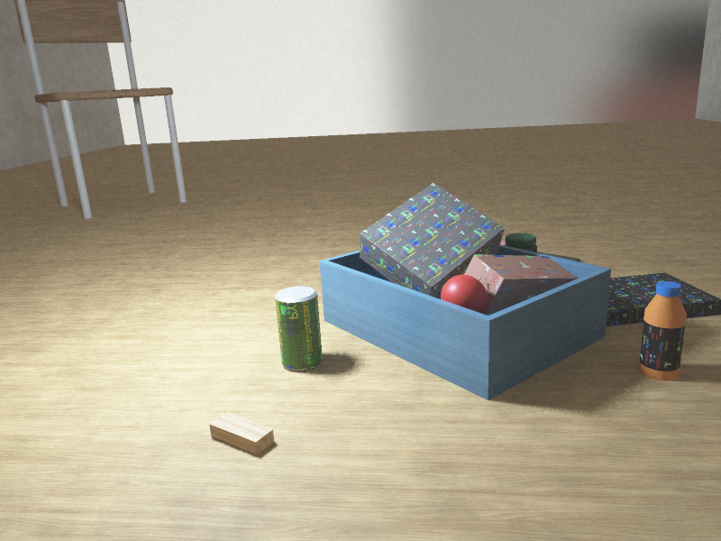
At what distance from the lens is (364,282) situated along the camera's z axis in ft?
3.160

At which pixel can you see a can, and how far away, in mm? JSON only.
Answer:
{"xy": [298, 328], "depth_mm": 879}

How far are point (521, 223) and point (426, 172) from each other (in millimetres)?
1150

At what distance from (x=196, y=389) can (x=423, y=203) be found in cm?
50.3

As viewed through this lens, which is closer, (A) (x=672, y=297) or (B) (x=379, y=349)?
(A) (x=672, y=297)

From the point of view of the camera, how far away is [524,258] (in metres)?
0.954

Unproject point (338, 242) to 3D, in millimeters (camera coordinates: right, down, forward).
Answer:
(-63, -79, 1642)

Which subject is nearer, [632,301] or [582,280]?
[582,280]

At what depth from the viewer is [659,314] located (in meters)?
0.798

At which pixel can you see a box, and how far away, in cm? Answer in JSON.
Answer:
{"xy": [515, 278], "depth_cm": 86.1}

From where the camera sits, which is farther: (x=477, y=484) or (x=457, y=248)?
(x=457, y=248)

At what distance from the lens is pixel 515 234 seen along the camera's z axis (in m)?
1.171

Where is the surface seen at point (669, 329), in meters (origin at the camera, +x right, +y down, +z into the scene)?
(0.428, 0.082, 0.795)

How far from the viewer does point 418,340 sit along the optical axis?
2.901ft

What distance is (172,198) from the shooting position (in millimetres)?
2505

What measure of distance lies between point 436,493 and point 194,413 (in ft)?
1.203

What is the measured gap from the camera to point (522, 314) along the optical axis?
801 millimetres

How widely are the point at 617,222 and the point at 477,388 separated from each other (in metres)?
1.118

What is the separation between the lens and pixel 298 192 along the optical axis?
248.7 centimetres

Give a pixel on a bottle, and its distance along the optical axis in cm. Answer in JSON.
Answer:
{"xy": [662, 334], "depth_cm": 80.0}
